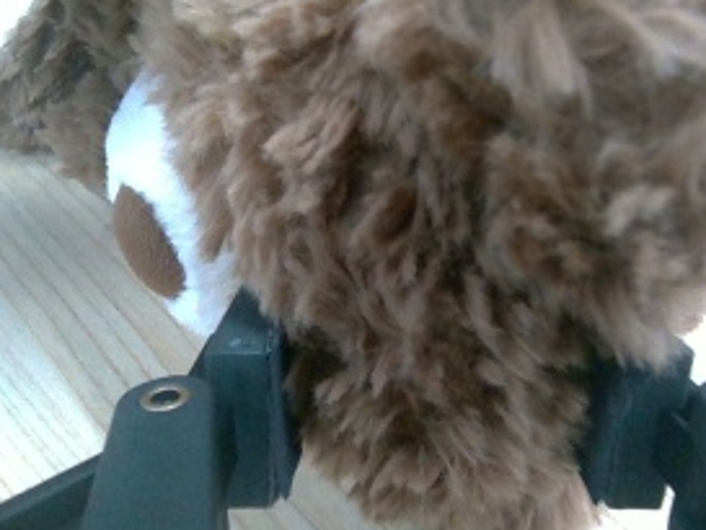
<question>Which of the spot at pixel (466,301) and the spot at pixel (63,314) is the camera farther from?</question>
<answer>The spot at pixel (63,314)</answer>
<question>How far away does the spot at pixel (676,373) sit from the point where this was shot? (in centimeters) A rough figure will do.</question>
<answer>7 centimetres</answer>
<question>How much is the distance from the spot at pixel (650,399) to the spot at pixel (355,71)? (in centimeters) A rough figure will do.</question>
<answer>6 centimetres</answer>
